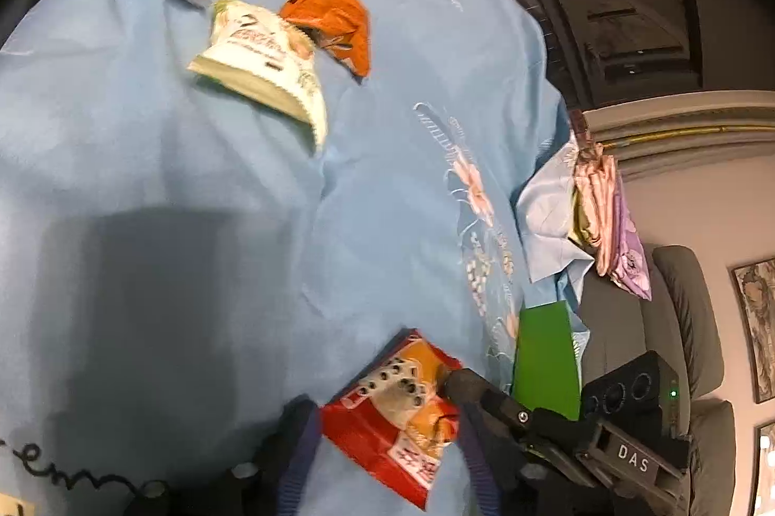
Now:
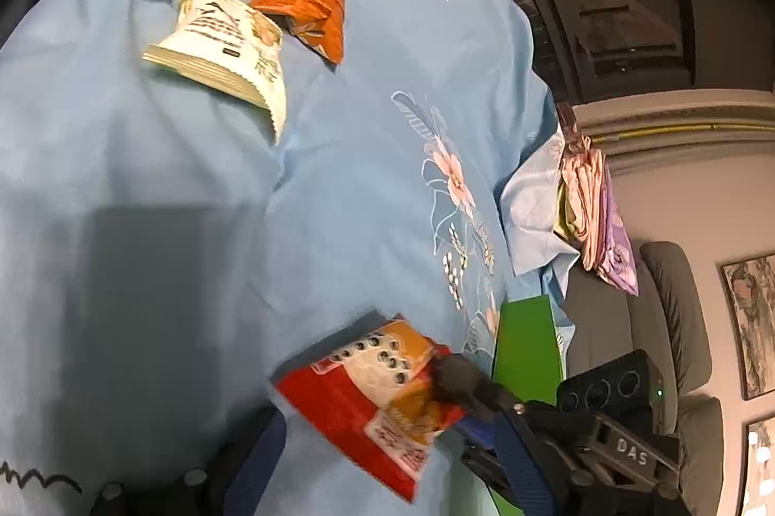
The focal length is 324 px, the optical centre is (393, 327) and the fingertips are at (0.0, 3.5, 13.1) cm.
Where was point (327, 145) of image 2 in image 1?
[362, 158]
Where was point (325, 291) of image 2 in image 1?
[368, 298]
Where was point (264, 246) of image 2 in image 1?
[313, 255]
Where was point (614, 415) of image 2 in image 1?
[620, 419]
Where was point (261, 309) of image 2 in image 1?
[311, 315]
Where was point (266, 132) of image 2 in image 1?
[306, 145]
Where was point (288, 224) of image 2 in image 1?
[333, 234]
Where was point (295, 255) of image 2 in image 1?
[340, 263]
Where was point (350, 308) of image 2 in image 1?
[388, 317]
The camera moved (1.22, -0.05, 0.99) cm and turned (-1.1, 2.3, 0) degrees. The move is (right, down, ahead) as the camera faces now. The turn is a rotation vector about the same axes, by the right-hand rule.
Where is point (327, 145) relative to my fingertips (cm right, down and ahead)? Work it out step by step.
Match in image 1: (362, 158)
Lens distortion: too large to triangulate
Depth by eye: about 16.6 cm
Right of the camera: about -3.9 cm
Down from the camera: about -10.7 cm
Offset = (right, down, depth) - fingertips = (-3.9, -10.7, 16.6) - (0.0, 3.5, 13.1) = (-3.9, -14.2, 3.5) cm
Is that point where the fingertips would close? no
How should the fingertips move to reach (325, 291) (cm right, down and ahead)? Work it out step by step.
Match in image 1: (368, 298)
Lens distortion: small
Corrected for the turn = (368, 298) rotated by (1.1, -2.3, 0) degrees = (355, 292)
Disparity in x = 355 - 325 = 30 px
Pixels from centre = 355 - 393 = -38 px
Depth = (focal length * move right - pixels from centre * move ahead) / disparity = (324 * 1.22 - (-38) * 0.99) / 30 = (395.28 - (-37.62)) / 30 = 432.9 / 30 = 14.4 cm
Right of the camera = (x - centre x) * depth / focal length = (325 - 393) * 14.4 / 324 = -3.0 cm
Down from the camera = (y - centre y) * depth / focal length = (291 - 327) * 14.4 / 324 = -1.6 cm
Offset = (right, down, depth) - fingertips = (-3.0, -1.6, 14.4) - (0.0, 3.5, 13.1) = (-3.0, -5.1, 1.3) cm
Is that point where the fingertips would close? no
